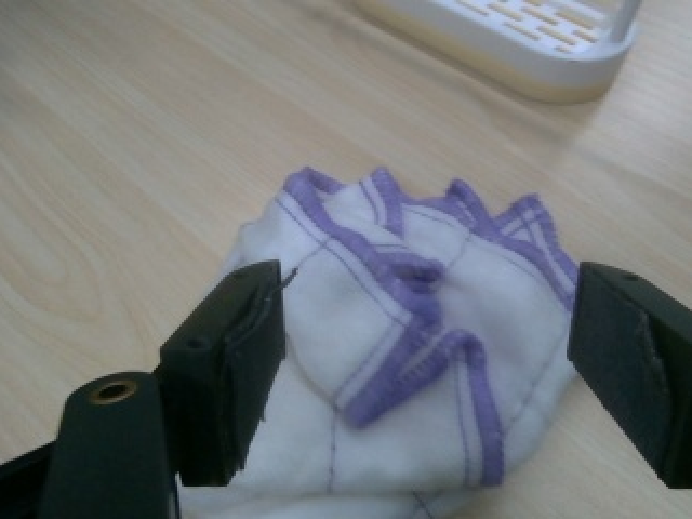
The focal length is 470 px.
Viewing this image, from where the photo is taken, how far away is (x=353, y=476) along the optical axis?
0.440 feet

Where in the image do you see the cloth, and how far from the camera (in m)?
(414, 314), 0.142 m

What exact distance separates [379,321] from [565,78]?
0.155 metres

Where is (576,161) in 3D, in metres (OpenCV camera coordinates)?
(0.105, -0.045, 0.206)

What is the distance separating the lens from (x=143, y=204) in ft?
0.694

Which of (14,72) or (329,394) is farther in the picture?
(14,72)

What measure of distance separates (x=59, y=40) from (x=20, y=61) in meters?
0.024

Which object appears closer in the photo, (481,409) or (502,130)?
(481,409)

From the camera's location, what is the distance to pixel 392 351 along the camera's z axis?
13.9 cm

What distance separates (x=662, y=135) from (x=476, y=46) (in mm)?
99

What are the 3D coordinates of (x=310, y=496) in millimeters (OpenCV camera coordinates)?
(-10, 69, 138)

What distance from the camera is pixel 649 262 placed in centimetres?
17.8

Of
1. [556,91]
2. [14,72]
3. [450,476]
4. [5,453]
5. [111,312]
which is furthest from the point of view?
[14,72]

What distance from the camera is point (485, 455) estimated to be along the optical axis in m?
0.133

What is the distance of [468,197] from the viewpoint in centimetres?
19.5

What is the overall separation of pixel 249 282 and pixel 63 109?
214 millimetres

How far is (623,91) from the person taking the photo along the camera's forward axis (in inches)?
8.94

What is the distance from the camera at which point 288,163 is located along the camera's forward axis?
218 millimetres
